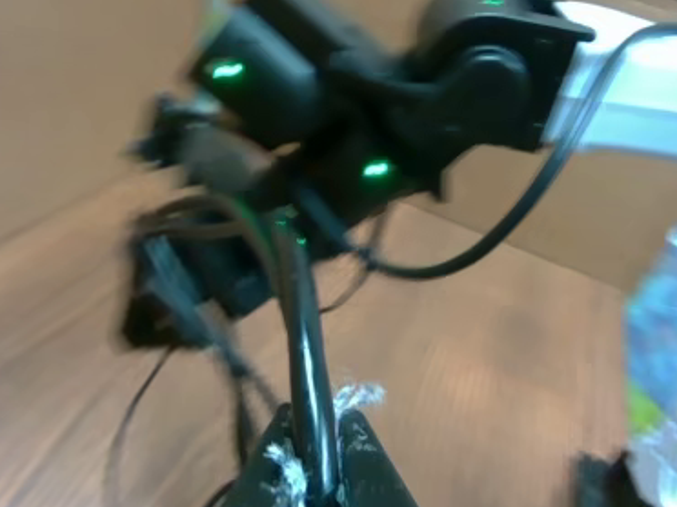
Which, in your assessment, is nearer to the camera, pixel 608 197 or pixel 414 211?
pixel 608 197

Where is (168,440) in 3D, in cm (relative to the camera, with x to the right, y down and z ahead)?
(-16.7, 18.3, 58.5)

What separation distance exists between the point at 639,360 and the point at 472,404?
0.508m

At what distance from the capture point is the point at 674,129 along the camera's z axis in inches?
10.42

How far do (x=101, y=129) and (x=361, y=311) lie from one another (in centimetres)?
45.6

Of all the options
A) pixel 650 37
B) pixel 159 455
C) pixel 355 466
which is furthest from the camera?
pixel 159 455

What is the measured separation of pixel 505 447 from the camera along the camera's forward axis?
67.0cm

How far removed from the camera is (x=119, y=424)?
1.929 feet

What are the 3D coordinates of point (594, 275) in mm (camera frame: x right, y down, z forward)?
(426, 36, 992)

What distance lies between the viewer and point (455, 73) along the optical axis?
0.235 metres

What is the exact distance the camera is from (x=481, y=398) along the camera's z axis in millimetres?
720

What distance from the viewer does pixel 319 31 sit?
250 millimetres

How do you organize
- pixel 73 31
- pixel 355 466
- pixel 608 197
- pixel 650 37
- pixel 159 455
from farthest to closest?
pixel 608 197 > pixel 73 31 > pixel 159 455 > pixel 650 37 > pixel 355 466

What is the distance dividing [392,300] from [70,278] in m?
0.421

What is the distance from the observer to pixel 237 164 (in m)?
0.317

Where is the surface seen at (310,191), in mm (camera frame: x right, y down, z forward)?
(-14, -30, 287)

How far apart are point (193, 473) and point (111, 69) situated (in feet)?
1.827

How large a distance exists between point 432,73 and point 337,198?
7.4 cm

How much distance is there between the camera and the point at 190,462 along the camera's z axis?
572mm

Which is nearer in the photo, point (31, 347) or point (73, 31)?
point (31, 347)

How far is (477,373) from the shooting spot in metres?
0.756

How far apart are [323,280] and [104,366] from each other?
1.030ft

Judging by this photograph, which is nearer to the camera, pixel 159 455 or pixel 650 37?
pixel 650 37
